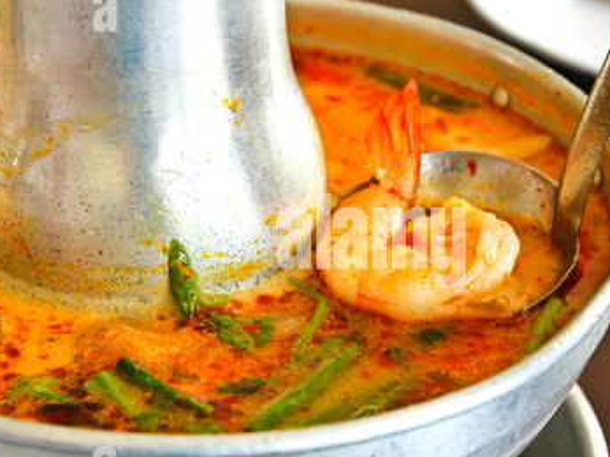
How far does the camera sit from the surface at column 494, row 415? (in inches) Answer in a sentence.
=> The camera is 12.4 in from the surface at column 494, row 415.
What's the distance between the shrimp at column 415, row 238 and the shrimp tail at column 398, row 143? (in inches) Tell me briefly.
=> About 1.1 in apart.
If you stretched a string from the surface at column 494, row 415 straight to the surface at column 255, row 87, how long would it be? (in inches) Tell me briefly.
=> Estimated: 3.7 in.
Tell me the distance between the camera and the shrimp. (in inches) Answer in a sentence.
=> It's about 14.9 in away.
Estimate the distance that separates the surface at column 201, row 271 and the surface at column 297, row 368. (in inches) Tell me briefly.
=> 1.2 in
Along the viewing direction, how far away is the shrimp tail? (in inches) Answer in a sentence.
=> That's 15.5 in.
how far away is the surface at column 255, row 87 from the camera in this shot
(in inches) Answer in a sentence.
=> I'd say 14.0 in.
